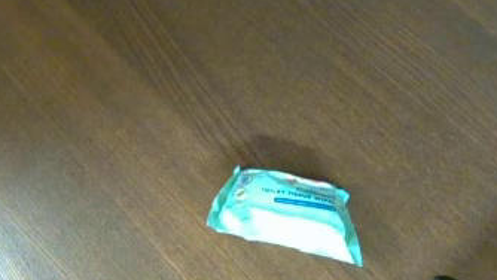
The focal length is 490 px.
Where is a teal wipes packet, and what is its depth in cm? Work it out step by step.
Pixel: (281, 209)
Endpoints: (217, 195), (352, 226)
Size in the image = √((352 - 217)² + (226 - 195)²) = 139 px
Actual size ≈ 11.2 cm
Distance = focal length · actual size / size in the image = 490 · 11.2 / 139 = 39.5 cm
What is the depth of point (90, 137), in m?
0.476
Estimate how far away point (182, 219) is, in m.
0.444
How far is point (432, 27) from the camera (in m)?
0.474
